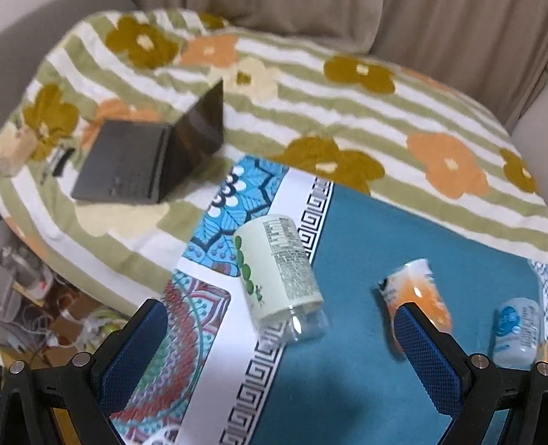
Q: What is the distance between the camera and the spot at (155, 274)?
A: approx. 489 millimetres
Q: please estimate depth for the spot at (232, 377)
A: approx. 215 millimetres
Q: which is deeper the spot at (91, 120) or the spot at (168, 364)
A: the spot at (91, 120)
